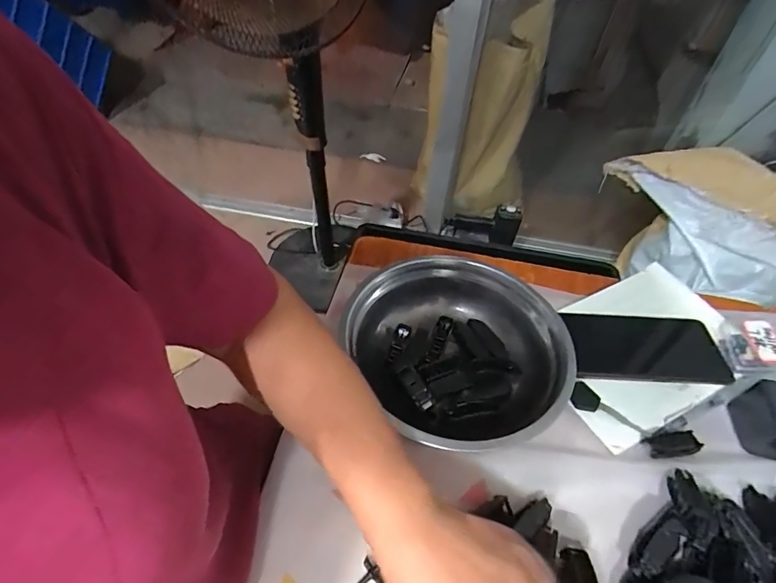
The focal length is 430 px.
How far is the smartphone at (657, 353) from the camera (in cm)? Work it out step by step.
Edge pixels: (560, 313), (733, 380)
True size across the line of sight ~ 19.3 cm
Size in pixels = sqrt((733 - 560)**2 + (380 - 313)**2) = 186 px
Depth = focal length * true size / size in pixels = 430 * 19.3 / 186 = 44.6 cm
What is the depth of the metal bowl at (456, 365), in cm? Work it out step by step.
Edge pixels: (340, 344), (574, 344)
True size across the line of sight ~ 22.1 cm
Size in pixels = 574 - 340 = 234 px
Depth = focal length * true size / size in pixels = 430 * 22.1 / 234 = 40.6 cm
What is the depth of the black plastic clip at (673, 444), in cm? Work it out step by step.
Edge pixels: (650, 451), (703, 444)
True size across the line of sight ~ 4.7 cm
Size in pixels = sqrt((703 - 650)**2 + (451 - 444)**2) = 53 px
Depth = focal length * true size / size in pixels = 430 * 4.7 / 53 = 38.1 cm
